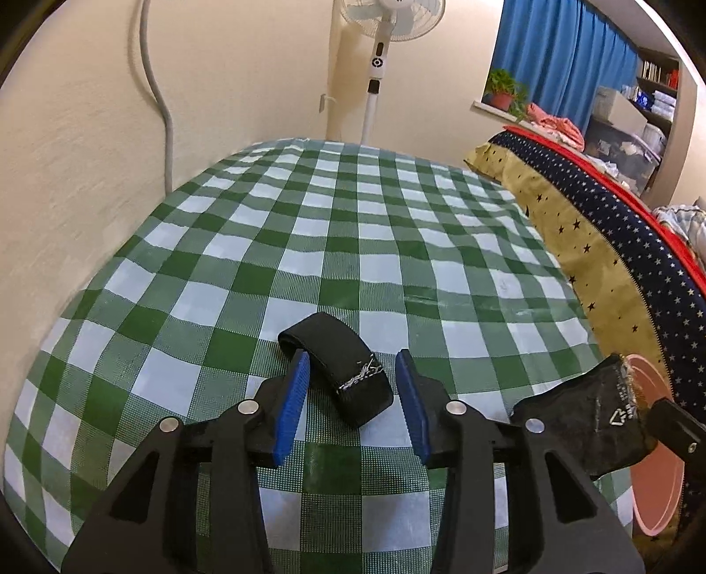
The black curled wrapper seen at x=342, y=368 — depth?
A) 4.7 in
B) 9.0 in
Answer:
A
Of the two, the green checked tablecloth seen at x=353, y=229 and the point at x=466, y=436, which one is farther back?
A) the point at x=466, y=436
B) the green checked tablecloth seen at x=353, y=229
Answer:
B
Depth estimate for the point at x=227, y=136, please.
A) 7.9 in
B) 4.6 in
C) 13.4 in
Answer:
C
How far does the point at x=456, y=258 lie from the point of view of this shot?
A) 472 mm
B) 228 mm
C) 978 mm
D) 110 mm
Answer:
B
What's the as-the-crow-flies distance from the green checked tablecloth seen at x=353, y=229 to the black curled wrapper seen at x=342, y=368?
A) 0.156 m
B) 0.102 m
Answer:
A
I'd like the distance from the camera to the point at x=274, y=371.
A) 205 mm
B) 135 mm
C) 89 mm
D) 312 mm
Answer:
B
